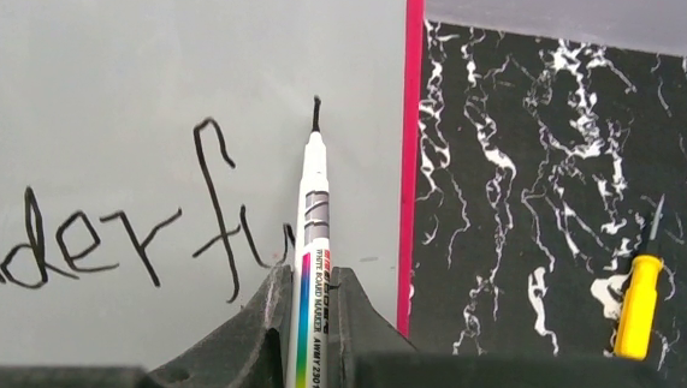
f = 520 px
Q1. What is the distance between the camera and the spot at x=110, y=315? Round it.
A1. 9 in

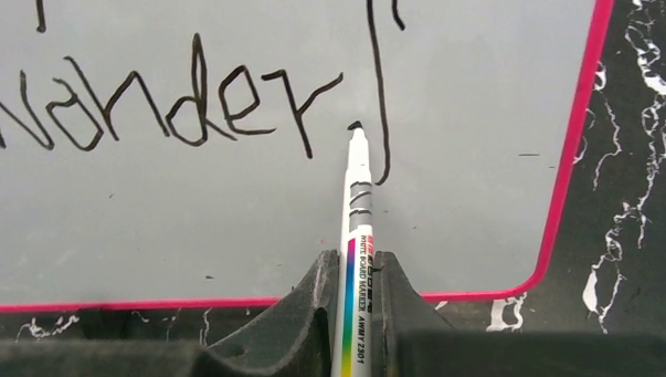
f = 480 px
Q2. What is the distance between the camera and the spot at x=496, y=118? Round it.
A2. 7 in

